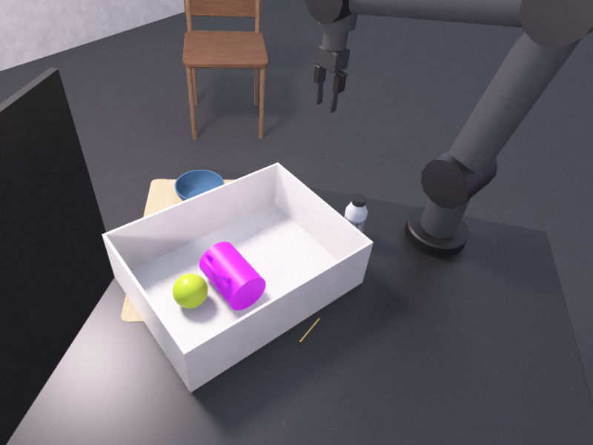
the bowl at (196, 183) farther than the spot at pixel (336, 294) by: 0.22 m
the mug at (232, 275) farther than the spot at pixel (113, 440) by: 0.15 m
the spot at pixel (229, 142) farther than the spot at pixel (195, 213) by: 1.70 m
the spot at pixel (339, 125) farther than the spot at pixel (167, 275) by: 1.94 m
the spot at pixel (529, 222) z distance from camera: 2.35 m
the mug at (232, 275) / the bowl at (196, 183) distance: 0.36 m
